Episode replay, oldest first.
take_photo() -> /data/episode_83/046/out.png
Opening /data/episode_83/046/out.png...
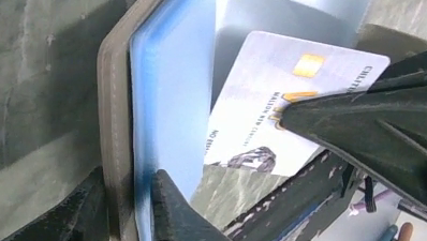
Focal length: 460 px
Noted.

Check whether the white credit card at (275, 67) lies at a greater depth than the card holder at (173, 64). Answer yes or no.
yes
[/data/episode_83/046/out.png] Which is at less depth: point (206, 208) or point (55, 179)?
point (55, 179)
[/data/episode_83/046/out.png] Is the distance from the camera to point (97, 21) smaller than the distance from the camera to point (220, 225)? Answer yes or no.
yes
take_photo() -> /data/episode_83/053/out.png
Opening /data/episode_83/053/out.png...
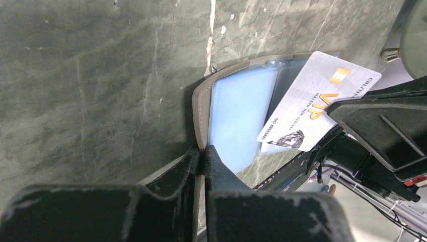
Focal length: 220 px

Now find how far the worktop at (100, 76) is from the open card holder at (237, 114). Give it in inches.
approximately 3.5 in
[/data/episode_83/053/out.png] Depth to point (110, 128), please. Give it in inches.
approximately 4.1 in
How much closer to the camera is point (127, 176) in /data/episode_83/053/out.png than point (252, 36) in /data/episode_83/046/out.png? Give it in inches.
1.7 in
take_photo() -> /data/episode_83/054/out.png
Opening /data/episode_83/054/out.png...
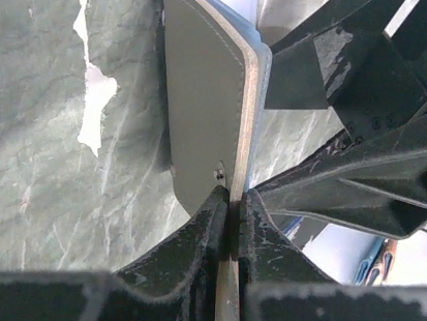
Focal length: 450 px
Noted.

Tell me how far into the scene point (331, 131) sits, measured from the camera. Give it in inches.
approximately 16.2 in
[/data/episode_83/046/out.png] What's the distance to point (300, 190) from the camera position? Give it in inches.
approximately 15.3 in
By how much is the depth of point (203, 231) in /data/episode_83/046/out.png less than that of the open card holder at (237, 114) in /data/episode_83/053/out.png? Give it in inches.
2.2 in
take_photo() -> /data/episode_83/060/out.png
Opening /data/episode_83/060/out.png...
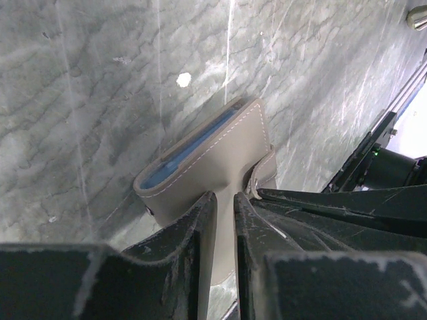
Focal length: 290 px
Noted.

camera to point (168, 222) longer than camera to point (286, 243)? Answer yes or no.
yes
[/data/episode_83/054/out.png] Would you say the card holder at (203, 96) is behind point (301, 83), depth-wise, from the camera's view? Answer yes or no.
no
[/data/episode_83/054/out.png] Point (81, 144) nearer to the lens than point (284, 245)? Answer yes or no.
no
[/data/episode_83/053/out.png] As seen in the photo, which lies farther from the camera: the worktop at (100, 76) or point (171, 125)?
point (171, 125)
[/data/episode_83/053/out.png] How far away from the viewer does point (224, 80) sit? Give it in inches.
approximately 5.1 in
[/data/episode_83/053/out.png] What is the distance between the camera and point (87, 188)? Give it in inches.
approximately 1.4 in
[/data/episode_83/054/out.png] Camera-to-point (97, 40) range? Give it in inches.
approximately 6.7 in
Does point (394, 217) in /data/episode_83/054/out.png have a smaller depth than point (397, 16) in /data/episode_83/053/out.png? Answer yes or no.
yes
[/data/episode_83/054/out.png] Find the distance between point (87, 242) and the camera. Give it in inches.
approximately 8.3 in
